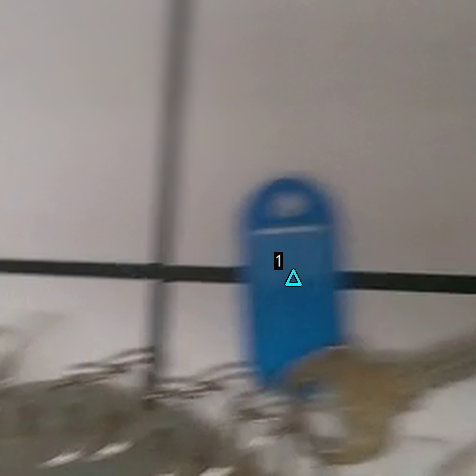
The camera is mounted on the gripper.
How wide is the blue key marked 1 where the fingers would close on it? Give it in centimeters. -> about 2.2 centimeters
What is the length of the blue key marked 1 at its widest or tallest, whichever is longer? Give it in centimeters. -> about 4.1 centimeters
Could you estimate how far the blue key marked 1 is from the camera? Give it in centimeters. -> about 17.0 centimeters
